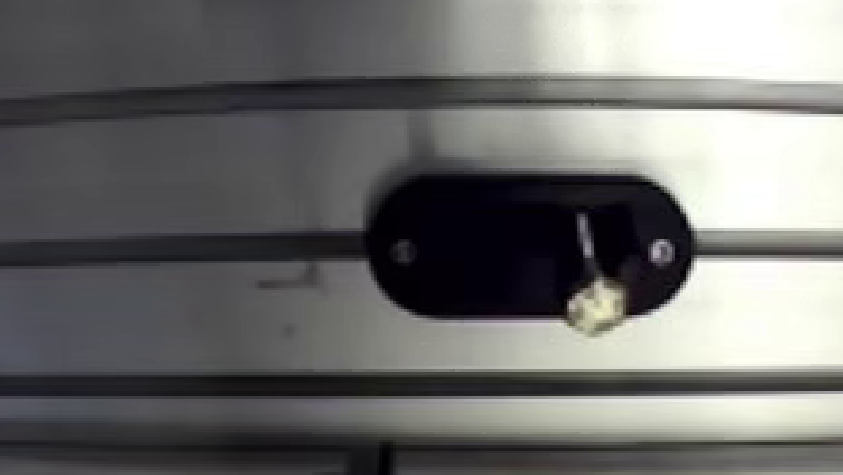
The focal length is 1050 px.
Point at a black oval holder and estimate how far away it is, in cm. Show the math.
Location: (478, 240)
Endpoints: (367, 247), (695, 247)
Size in pixels = 695 - 367 = 328 px
Actual size ≈ 10.4 cm
Distance from the camera = focal length × actual size / size in pixels = 1050 × 10.4 / 328 = 33.3 cm
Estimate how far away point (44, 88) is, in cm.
31.7
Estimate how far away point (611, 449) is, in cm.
36.6
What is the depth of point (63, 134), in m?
0.323
